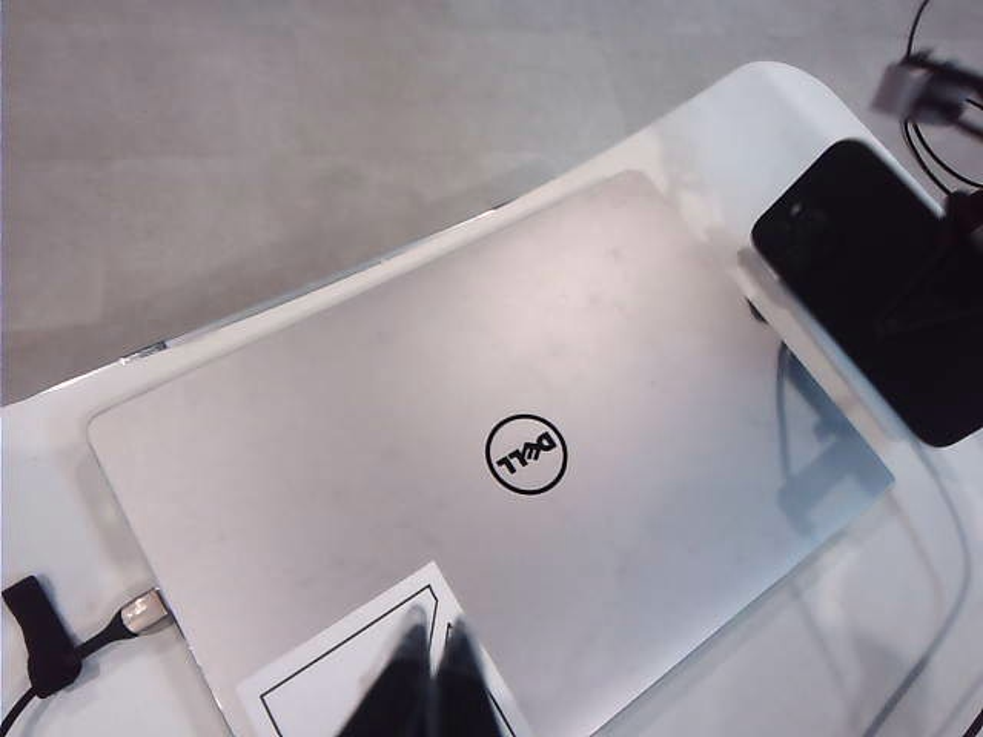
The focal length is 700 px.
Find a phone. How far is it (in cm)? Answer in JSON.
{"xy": [854, 244], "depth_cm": 40.6}
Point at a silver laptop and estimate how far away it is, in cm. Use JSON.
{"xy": [558, 413], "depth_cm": 34.6}
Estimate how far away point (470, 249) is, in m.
0.38
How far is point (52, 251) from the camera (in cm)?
108.6
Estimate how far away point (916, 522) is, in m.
0.38
